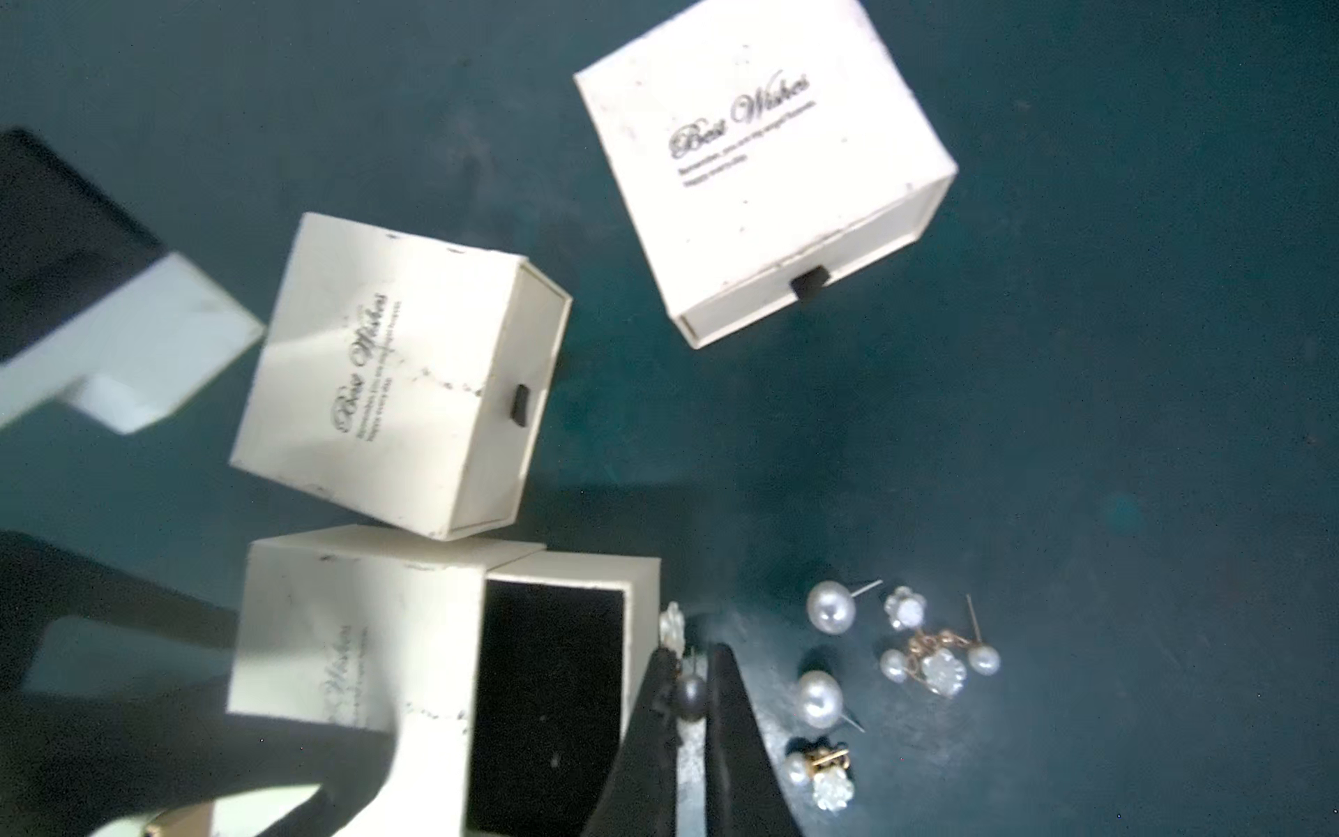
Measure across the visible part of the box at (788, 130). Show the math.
Real size: about 7.8 cm
Edge pixels: (630, 214), (898, 73)
Size in the image = sqrt((898 - 630)^2 + (214 - 73)^2) = 303 px
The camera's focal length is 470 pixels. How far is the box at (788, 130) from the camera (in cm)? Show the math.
Distance from the camera = focal length * real size / size in the image = 470 * 7.8 / 303 = 12.1 cm
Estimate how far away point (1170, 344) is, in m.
0.139
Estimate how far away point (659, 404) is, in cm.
16.4
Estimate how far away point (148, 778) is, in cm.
8.3
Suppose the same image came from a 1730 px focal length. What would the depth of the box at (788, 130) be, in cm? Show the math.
Distance from the camera = focal length * real size / size in the image = 1730 * 7.8 / 303 = 44.5 cm
